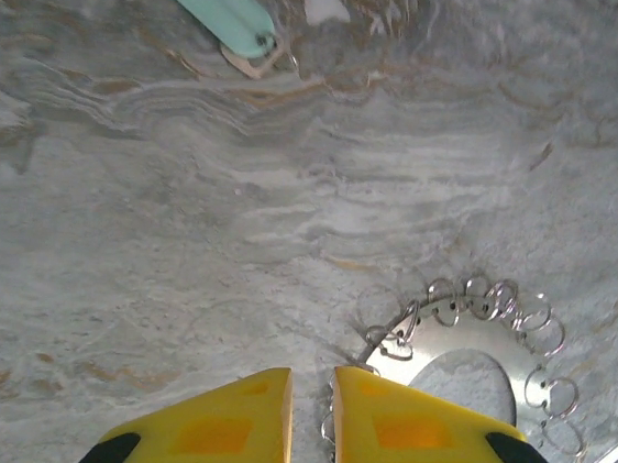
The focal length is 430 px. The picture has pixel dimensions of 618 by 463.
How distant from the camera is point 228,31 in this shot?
16.3 centimetres

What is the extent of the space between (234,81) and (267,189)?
0.145 ft

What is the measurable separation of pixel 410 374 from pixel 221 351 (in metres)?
0.09

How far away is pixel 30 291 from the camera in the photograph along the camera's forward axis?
14.1 centimetres

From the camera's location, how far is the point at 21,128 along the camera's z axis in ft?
0.46

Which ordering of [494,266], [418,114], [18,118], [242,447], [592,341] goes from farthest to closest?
1. [592,341]
2. [494,266]
3. [418,114]
4. [18,118]
5. [242,447]

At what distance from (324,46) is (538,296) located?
0.18 m

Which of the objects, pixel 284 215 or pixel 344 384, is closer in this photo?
pixel 344 384

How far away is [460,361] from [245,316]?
0.12 meters

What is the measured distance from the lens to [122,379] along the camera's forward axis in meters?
0.15

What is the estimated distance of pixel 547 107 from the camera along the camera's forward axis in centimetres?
24.3

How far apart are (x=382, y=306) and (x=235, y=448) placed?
140mm

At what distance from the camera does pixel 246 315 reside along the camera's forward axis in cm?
17.3

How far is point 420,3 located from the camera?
0.20 m

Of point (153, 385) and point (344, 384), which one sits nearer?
point (344, 384)

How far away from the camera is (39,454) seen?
143mm

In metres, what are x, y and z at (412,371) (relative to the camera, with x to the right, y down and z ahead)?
(0.049, 0.067, 0.206)

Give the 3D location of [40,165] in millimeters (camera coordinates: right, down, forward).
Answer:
(-90, -22, 142)

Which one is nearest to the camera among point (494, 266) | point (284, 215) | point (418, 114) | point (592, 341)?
point (284, 215)

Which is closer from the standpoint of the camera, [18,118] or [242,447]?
[242,447]

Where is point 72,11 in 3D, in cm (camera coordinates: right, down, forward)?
(-8.1, -7.5, 14.4)

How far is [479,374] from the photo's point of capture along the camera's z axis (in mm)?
227

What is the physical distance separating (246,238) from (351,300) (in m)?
0.06
